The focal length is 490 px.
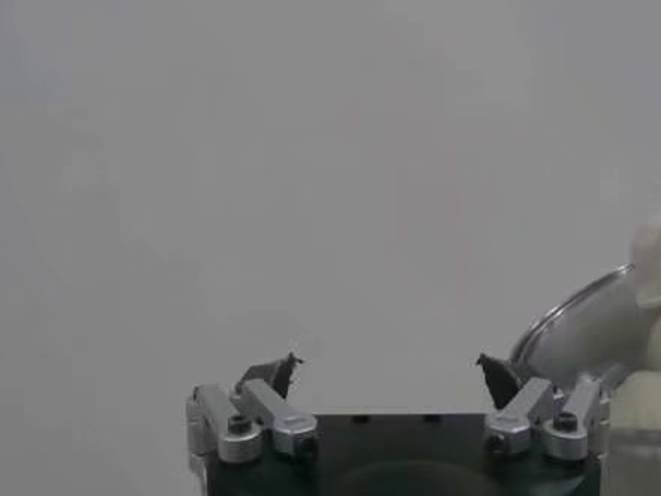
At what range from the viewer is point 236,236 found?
599 mm

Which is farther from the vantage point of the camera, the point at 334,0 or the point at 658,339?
the point at 334,0

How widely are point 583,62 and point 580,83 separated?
0.024 m

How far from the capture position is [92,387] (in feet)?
2.021

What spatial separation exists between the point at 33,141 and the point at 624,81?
70.0cm

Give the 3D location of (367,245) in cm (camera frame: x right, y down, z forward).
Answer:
(4.6, -0.3, 59.3)

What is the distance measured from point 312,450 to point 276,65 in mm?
514

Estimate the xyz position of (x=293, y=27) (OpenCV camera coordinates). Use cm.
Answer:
(-4.3, -25.5, 57.6)

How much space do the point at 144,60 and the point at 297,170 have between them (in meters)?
0.219

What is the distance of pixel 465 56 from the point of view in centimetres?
56.8

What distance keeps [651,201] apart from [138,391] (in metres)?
0.664

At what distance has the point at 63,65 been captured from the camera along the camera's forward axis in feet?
1.955

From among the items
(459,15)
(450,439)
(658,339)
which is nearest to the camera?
(450,439)

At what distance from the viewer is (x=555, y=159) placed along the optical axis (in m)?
0.572

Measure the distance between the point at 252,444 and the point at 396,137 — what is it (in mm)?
484

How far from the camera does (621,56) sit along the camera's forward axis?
0.554 meters

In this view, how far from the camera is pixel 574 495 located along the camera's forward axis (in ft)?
0.423

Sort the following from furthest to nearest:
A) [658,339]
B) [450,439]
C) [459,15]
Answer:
[459,15] > [658,339] > [450,439]

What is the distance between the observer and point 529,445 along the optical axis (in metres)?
0.150

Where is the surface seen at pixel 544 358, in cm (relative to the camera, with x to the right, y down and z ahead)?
(16.5, 8.5, 36.7)

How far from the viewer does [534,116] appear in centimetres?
57.0

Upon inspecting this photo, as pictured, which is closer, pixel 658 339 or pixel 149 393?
pixel 658 339

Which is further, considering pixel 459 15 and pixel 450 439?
pixel 459 15
